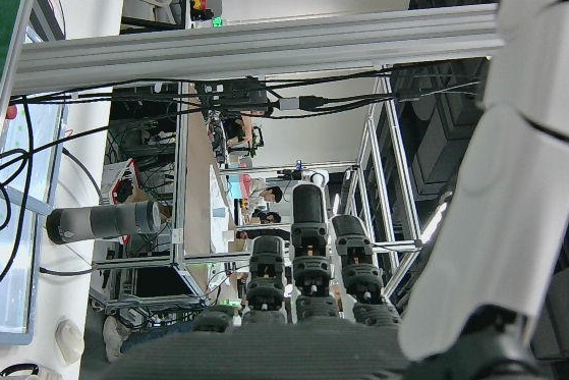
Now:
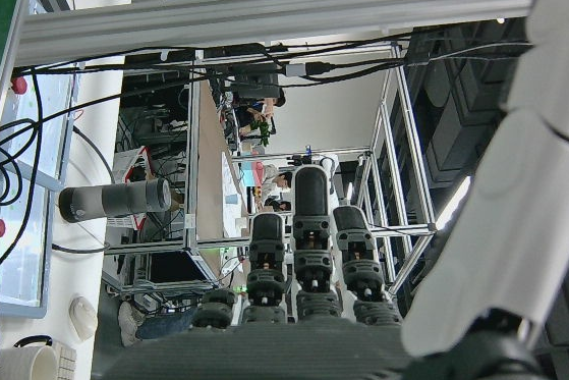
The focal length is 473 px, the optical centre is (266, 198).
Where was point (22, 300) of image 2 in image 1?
[9, 327]
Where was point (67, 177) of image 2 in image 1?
[56, 199]
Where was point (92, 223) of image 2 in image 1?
[80, 244]
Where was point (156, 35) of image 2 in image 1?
[150, 67]
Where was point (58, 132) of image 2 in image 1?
[47, 156]
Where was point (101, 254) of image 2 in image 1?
[88, 275]
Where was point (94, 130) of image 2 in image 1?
[84, 153]
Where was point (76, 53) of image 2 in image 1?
[70, 83]
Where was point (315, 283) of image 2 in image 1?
moved
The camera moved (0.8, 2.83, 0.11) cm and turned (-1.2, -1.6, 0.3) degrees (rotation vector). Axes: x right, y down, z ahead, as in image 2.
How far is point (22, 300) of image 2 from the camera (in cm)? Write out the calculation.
Match in image 1: (9, 327)
Lens distortion: small
Corrected for the turn = (9, 327) rotated by (1.2, 1.6, -0.3) degrees = (28, 316)
Shift in y = 316 - 300 = 16 px
Pixels from centre = 316 - 198 = 118 px
Depth = (focal length · move down - pixels from centre · move ahead) / shift = (473 · 2.83 - 118 · 0.11) / 16 = (1338.59 - 12.98) / 16 = 1325.61 / 16 = 82.9 cm
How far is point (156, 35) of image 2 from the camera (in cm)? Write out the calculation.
Match in image 1: (150, 67)
Lens distortion: small
Corrected for the turn = (150, 67) rotated by (1.2, 1.6, -0.3) degrees = (163, 58)
Shift in y = 58 - 35 = 23 px
Pixels from centre = 58 - 198 = -140 px
Depth = (focal length · move down - pixels from centre · move ahead) / shift = (473 · 2.83 - (-140) · 0.11) / 23 = (1338.59 - (-15.4)) / 23 = 1353.99 / 23 = 58.9 cm
